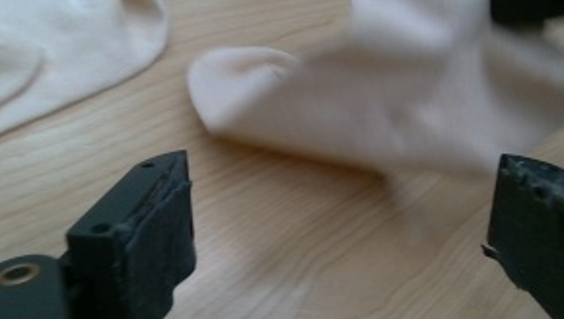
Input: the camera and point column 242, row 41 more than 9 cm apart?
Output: yes
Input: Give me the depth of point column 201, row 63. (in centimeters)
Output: roughly 19.1 cm
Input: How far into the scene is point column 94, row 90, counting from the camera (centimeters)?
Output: roughly 17.0 cm
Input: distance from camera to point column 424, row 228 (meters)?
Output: roughly 0.165 m
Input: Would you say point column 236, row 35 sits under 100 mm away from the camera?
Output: no
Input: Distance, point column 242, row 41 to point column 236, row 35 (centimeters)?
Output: roughly 0.6 cm
